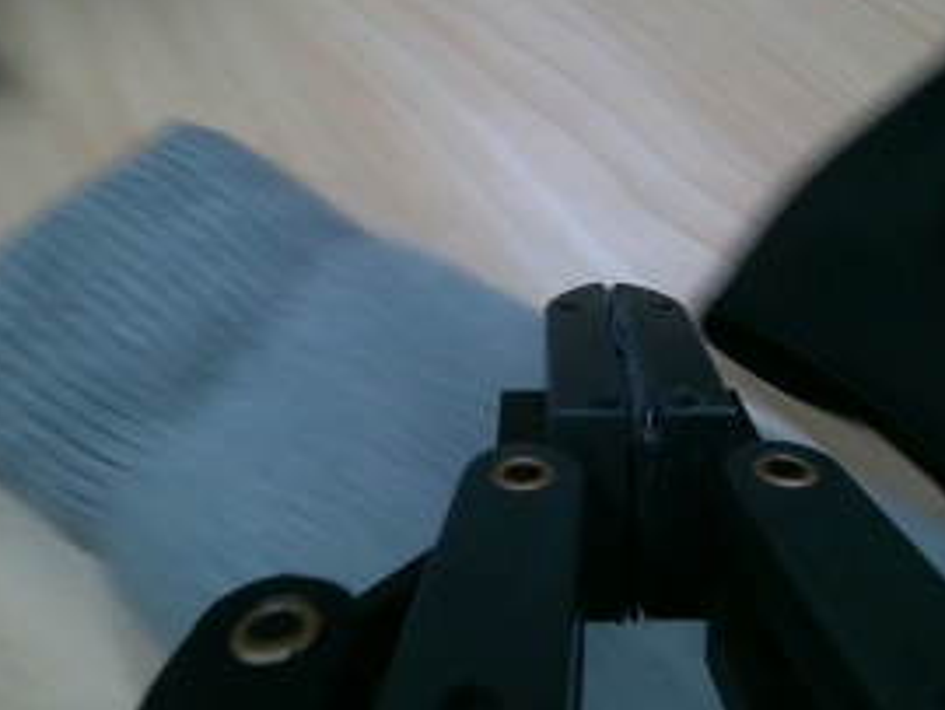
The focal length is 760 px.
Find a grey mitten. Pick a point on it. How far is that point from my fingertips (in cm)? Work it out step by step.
Where the fingertips would meet: at (604, 337), depth: about 11.2 cm
Grey mitten: at (208, 365), depth: about 16.5 cm
Ahead = object depth - fingertip depth = 16.5 - 11.2 = 5.3 cm
Right of the fingertips: about -8.2 cm
Down from the fingertips: about 0.9 cm
Straight-line distance = sqrt(ahead^2 + right^2 + down^2) = sqrt(5.3^2 + (-8.2)^2 + 0.9^2) = 9.8 cm
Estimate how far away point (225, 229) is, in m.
0.180
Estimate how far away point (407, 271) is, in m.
0.181
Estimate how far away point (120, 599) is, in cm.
14.8
